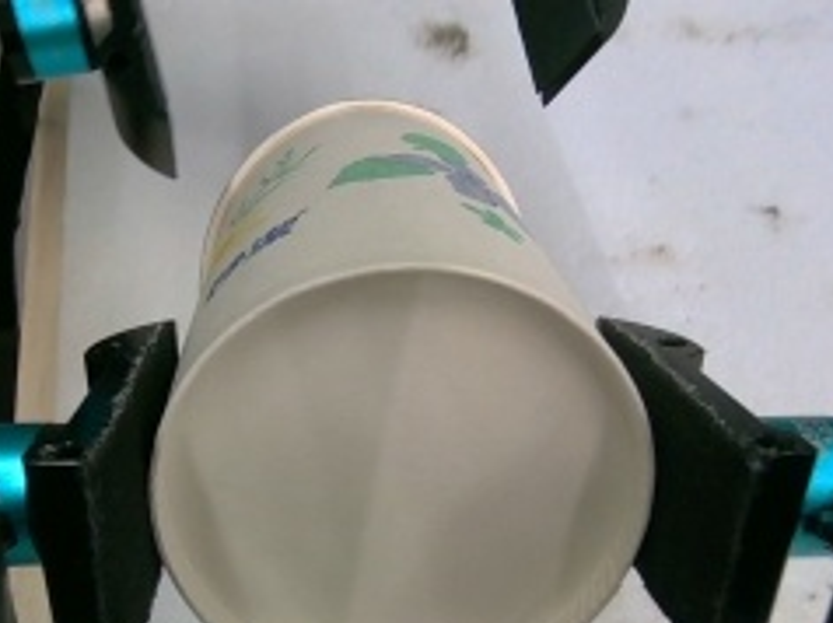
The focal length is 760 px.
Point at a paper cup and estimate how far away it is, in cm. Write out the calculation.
Position in the image: (400, 481)
Endpoints: (161, 552), (569, 294)
Span in the image = √((569 − 161)² + (552 − 294)²) = 483 px
Physical span ≈ 5.2 cm
Depth = focal length × physical span / span in the image = 760 × 5.2 / 483 = 8.2 cm
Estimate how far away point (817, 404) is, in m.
0.232
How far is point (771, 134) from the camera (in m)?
0.303
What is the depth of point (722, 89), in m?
0.319
